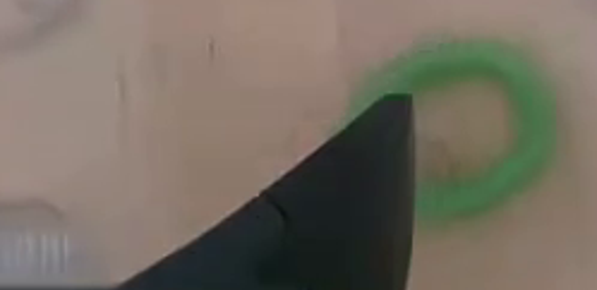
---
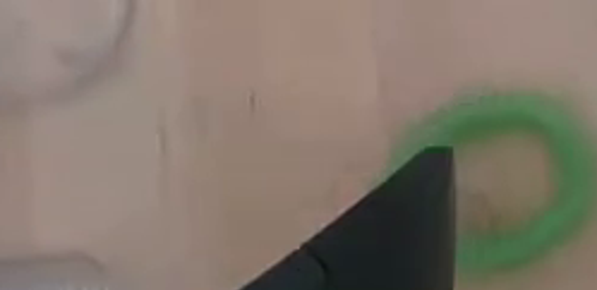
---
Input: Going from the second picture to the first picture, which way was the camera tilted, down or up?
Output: down
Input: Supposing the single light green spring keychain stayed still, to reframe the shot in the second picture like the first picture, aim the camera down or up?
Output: down
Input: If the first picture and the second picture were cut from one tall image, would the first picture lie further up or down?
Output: down
